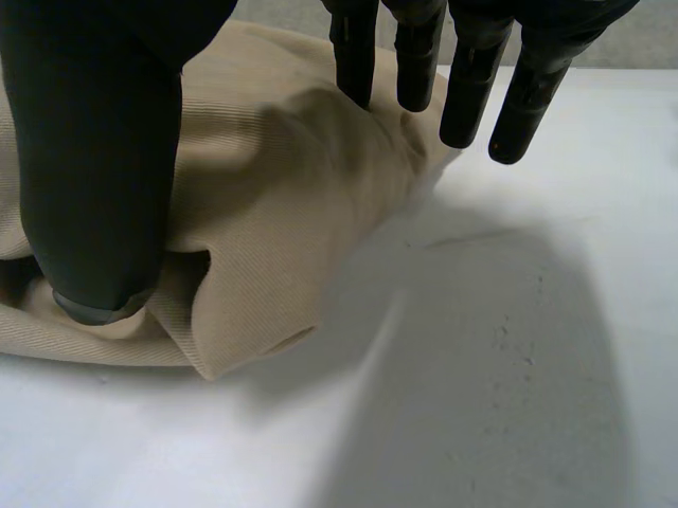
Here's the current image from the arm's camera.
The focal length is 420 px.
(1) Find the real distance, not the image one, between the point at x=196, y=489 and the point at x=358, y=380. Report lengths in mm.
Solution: 47 mm
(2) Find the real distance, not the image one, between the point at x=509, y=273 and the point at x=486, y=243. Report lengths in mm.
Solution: 21 mm
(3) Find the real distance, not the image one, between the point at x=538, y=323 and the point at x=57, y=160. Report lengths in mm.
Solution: 129 mm
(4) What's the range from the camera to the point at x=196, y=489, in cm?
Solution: 9.1 cm
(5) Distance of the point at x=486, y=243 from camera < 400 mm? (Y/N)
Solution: Y
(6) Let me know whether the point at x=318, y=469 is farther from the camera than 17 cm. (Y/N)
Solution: N
